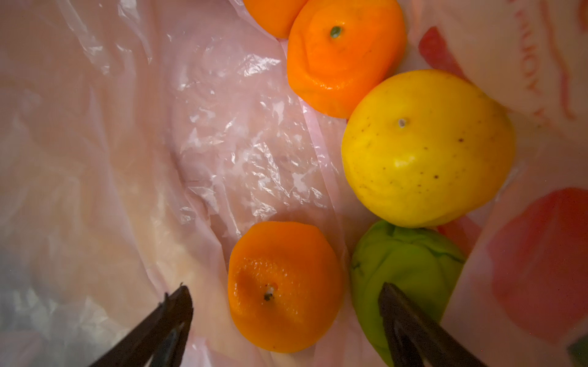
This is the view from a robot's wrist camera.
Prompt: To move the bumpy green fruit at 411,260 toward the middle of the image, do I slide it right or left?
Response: Left

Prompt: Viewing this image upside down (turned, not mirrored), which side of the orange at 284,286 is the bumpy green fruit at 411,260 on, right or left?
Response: Left

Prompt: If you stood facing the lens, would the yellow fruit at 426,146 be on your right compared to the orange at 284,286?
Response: No

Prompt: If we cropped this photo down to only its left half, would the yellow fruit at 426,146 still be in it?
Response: No

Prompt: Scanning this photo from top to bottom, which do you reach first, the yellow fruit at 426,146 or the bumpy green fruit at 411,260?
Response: The yellow fruit

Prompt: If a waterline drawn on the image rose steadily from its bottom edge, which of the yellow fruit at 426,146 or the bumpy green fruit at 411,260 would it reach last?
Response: The yellow fruit

